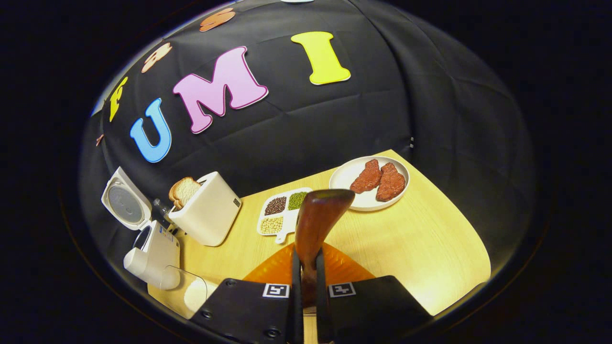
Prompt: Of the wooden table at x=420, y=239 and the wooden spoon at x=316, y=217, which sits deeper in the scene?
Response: The wooden table.

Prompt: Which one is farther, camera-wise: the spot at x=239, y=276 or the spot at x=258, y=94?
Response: The spot at x=258, y=94.

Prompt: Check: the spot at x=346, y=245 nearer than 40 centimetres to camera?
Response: Yes.

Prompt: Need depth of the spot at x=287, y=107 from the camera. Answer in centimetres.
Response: 50.0 centimetres.

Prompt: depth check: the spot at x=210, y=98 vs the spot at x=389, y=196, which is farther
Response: The spot at x=210, y=98.

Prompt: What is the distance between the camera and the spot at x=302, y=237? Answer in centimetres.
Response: 9.8 centimetres.

